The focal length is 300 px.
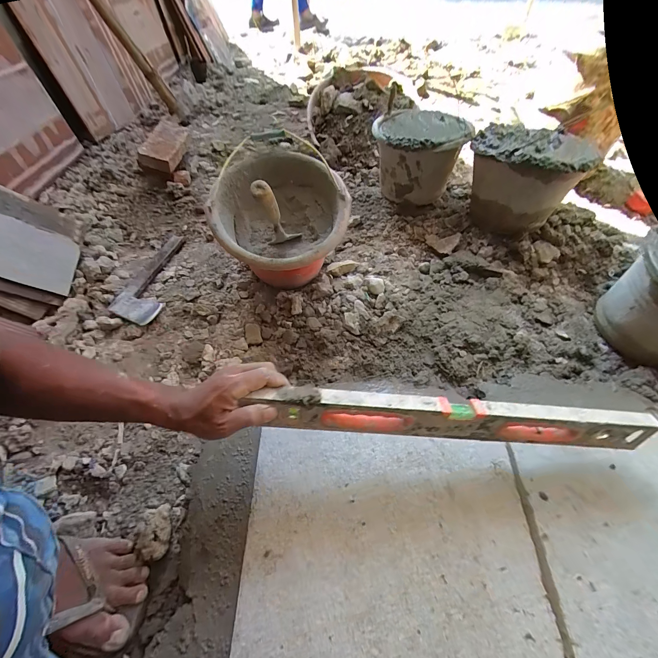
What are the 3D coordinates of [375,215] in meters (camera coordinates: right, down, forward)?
(0.146, -0.356, 0.947)

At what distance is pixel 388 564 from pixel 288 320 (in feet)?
1.554

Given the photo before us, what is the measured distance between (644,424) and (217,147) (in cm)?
135.1

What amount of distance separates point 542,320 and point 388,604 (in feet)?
2.034

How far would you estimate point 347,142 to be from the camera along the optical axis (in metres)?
1.134

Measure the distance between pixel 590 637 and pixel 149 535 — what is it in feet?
1.936

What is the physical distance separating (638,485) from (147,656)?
72.3 centimetres

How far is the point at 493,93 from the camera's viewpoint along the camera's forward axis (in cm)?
152.1

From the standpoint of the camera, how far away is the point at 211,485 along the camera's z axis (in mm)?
460

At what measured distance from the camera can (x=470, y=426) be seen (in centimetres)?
41.4

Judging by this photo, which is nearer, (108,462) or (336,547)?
(336,547)

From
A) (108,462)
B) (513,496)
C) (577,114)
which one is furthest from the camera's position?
(577,114)

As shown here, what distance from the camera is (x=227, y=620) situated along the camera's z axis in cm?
37.7

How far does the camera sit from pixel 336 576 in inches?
15.52

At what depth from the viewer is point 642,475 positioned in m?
0.469

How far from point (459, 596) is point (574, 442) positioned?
264 millimetres

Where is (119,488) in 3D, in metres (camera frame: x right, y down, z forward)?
(-0.348, 0.265, 0.503)

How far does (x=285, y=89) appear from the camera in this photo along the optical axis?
1.685 metres

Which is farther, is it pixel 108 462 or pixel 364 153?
pixel 364 153

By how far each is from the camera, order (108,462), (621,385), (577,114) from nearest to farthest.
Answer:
(108,462) < (621,385) < (577,114)

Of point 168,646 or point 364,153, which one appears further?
point 364,153

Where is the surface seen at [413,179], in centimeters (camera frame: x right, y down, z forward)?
(24.5, -43.2, 87.6)

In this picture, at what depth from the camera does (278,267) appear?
574mm
